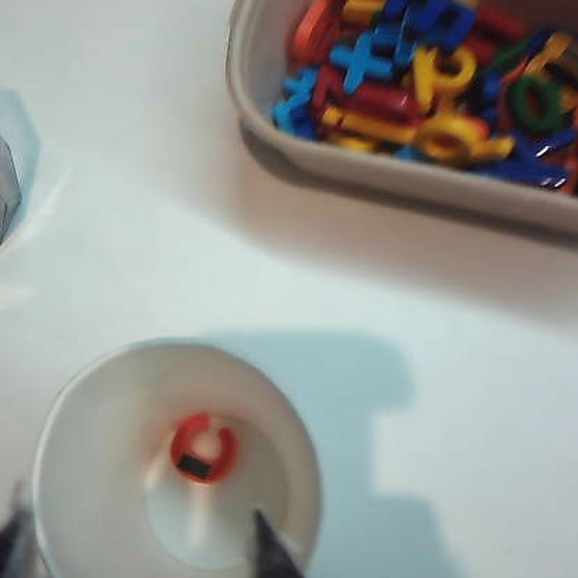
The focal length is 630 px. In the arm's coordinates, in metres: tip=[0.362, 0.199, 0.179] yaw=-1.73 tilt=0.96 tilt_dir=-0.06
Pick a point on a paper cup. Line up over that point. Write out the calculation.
Paper cup: at (177, 489)
Spot straight below the gripper: (230, 532)
Gap right in the picture ~ -0.019 m
Gap up in the picture ~ 0.014 m
Picture right, in the arm's axes = (cos(yaw), sin(yaw)) = (cos(-1.73), sin(-1.73)) = (-0.159, -0.987)
Picture up, in the arm's axes = (-sin(yaw), cos(yaw)) = (0.987, -0.159)
Move = gap right * picture right + gap up * picture up = -0.019 * (-0.159, -0.987) + 0.014 * (0.987, -0.159) = (0.017, 0.017) m
Goal = tip + move = (0.362, 0.199) + (0.017, 0.017) = (0.379, 0.216) m
Length of the move = sqrt(0.017**2 + 0.017**2) = 0.024 m
Lined up before moving (within 0.02 m)? 0.024 >= 0.02, so no
